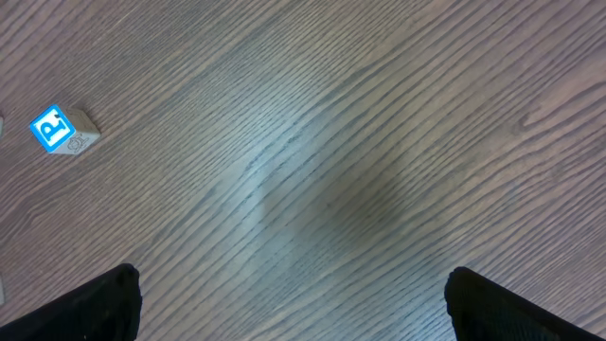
In this image, how far are the gripper's fingertips from the blue-faced cube at column 63, row 131? No need to be exact.
about 0.26m

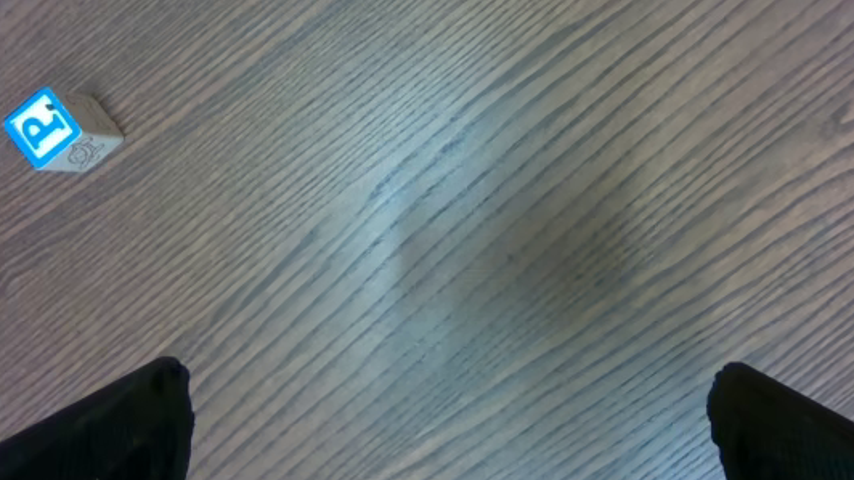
In this image, how far are the gripper's fingertips from the blue-faced cube at column 61, row 129? No need to be exact.
about 0.26m

